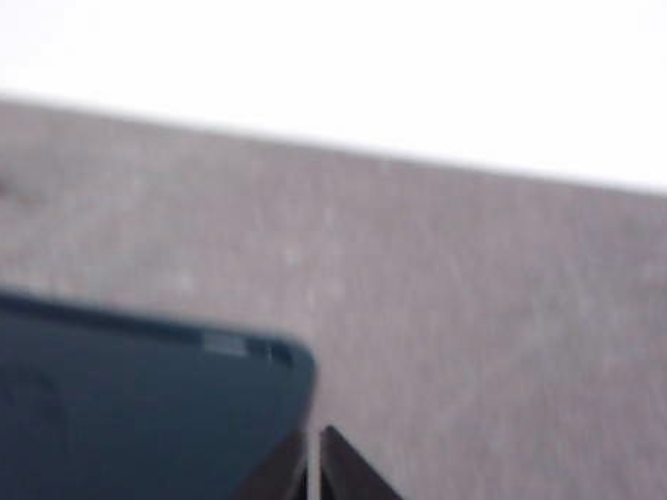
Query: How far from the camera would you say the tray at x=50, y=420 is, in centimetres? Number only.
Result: 30.2
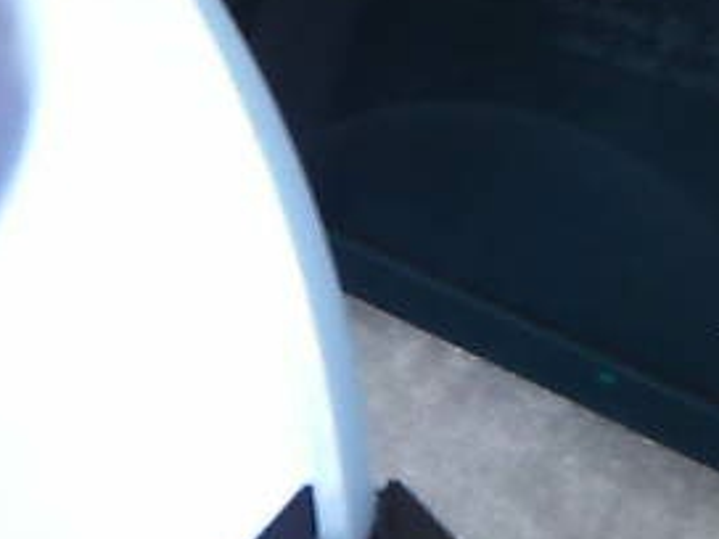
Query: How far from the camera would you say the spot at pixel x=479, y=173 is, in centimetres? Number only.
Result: 24.7
